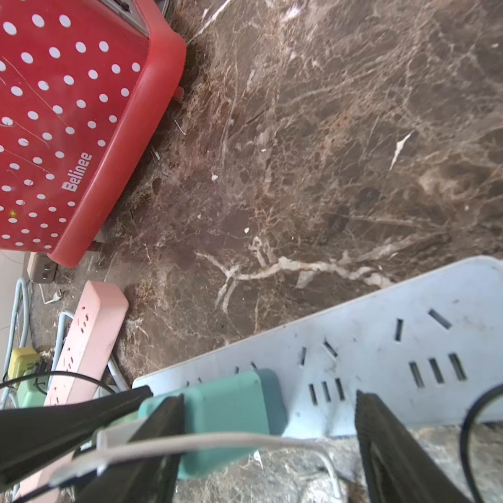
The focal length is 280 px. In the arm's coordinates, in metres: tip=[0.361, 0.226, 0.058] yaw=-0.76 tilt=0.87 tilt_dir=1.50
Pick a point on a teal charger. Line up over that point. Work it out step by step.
Teal charger: pixel (228, 408)
Going straight down, the gripper lands at: (335, 379)
Error right in the picture: about -0.021 m
Error up in the picture: about -0.003 m
Picture right, in the arm's axes = (cos(yaw), sin(yaw)) = (cos(-0.76), sin(-0.76)) = (0.725, -0.689)
Picture up, in the arm's axes = (-sin(yaw), cos(yaw)) = (0.689, 0.725)
Move = error right * picture right + error up * picture up = -0.021 * (0.725, -0.689) + (-0.003) * (0.689, 0.725) = (-0.017, 0.012) m
Goal = tip + move = (0.361, 0.226) + (-0.017, 0.012) = (0.344, 0.238) m
Distance to move = sqrt((-0.017)^2 + 0.012^2) = 0.021 m
Lined up before the move (within 0.02 m)? 0.021 >= 0.02, so no
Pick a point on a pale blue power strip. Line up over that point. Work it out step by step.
Pale blue power strip: pixel (436, 339)
Going straight down, the gripper lands at: (335, 379)
Error right in the picture: about 0.044 m
Error up in the picture: about 0.021 m
Picture right, in the arm's axes = (cos(yaw), sin(yaw)) = (cos(-0.76), sin(-0.76)) = (0.725, -0.689)
Picture up, in the arm's axes = (-sin(yaw), cos(yaw)) = (0.689, 0.725)
Move = error right * picture right + error up * picture up = 0.044 * (0.725, -0.689) + 0.021 * (0.689, 0.725) = (0.046, -0.015) m
Goal = tip + move = (0.361, 0.226) + (0.046, -0.015) = (0.407, 0.211) m
Distance to move = sqrt(0.046^2 + (-0.015)^2) = 0.048 m
Lined up before the move (within 0.02 m)? 0.048 >= 0.02, so no
